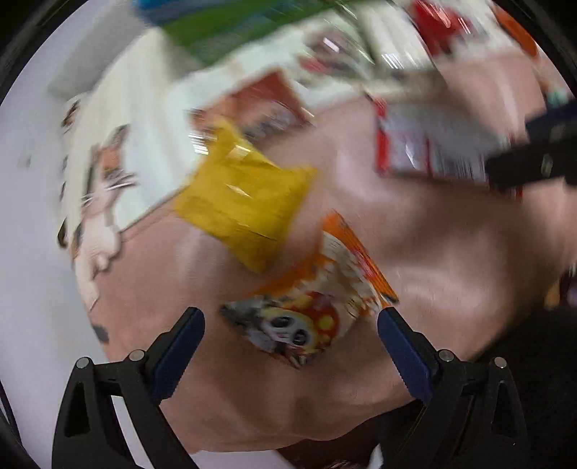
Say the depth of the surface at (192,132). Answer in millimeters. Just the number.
157
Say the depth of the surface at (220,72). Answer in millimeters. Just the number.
150
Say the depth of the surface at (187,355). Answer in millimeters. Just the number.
83
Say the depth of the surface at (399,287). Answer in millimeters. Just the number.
134
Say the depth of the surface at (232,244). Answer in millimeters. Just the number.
151
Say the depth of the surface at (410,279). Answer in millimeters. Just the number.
131
